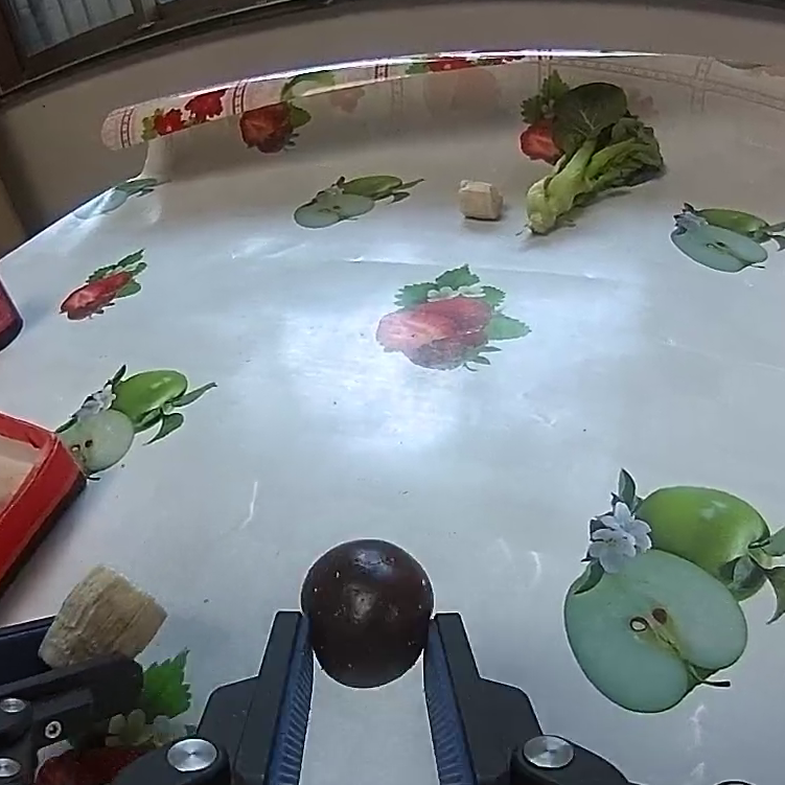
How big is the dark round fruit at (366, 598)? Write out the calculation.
True size ≈ 2.8 cm
Edge pixels: (353, 540), (386, 683)
Apparent size = √((386 − 353)² + (683 − 540)²) = 147 px
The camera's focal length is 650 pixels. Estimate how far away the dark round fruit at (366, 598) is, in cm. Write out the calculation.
Distance = focal length × true size / apparent size = 650 × 2.8 / 147 = 12.4 cm
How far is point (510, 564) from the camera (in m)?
0.209
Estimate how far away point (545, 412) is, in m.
0.255
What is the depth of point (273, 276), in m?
0.382
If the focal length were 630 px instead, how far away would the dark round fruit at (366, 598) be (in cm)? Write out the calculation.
Distance = focal length × true size / apparent size = 630 × 2.8 / 147 = 12.0 cm
